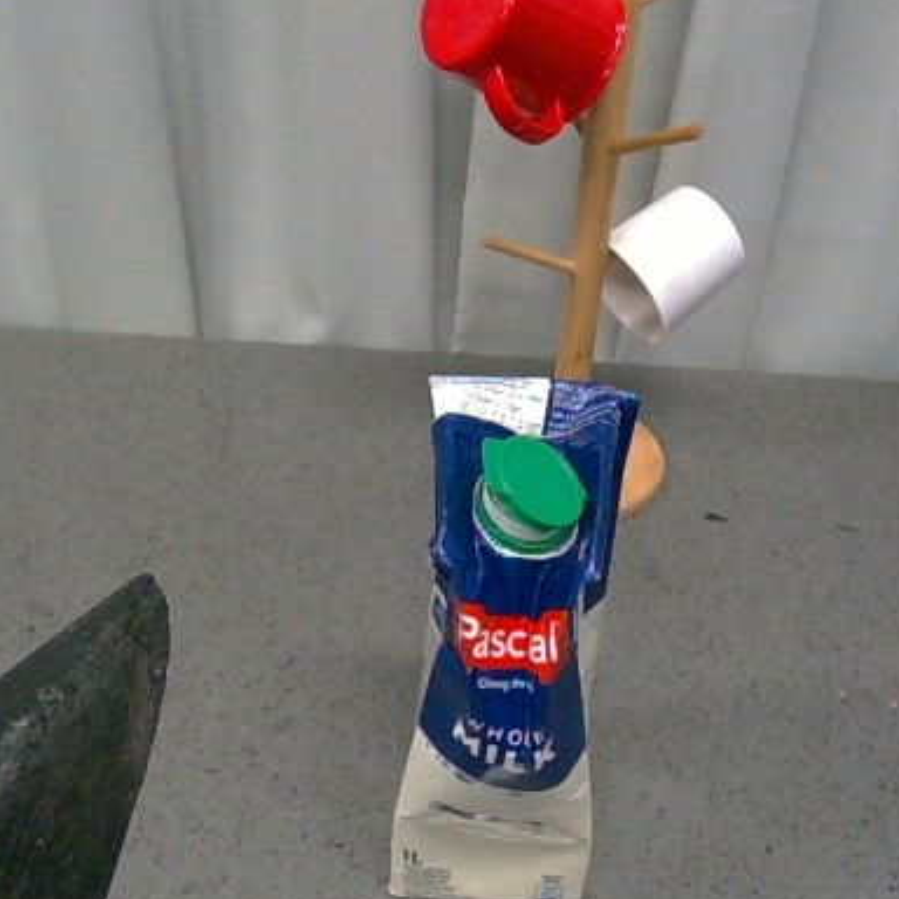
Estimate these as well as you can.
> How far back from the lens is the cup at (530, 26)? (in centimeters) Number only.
40.4
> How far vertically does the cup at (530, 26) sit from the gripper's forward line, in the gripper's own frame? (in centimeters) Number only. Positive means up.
2.3
